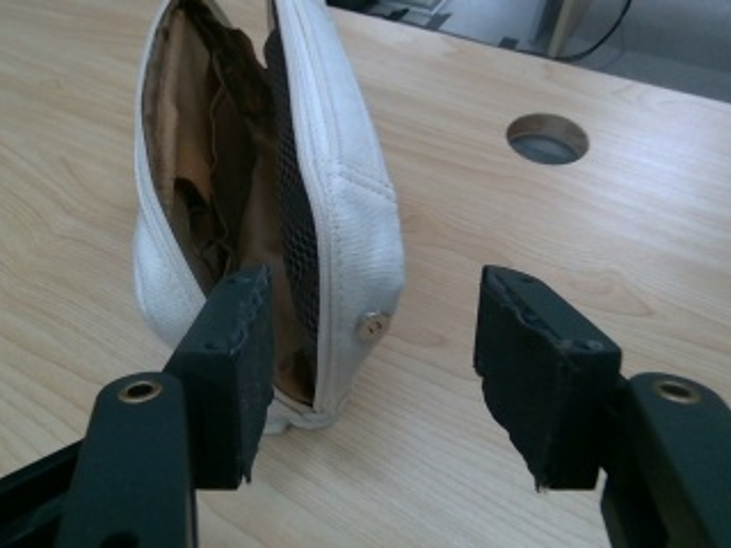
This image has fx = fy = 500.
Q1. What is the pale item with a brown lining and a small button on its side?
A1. It is an open zippered fabric pouch.

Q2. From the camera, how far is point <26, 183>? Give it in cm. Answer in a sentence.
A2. Its depth is about 30.2 centimeters.

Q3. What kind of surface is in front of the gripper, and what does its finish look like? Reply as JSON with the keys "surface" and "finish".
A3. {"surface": "tabletop", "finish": "light wood grain"}

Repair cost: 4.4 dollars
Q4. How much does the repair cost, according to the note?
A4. 4.4 dollars

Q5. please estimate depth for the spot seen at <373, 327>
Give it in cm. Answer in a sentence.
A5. That's 12.8 centimeters.

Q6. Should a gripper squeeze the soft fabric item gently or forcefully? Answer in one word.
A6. Gently

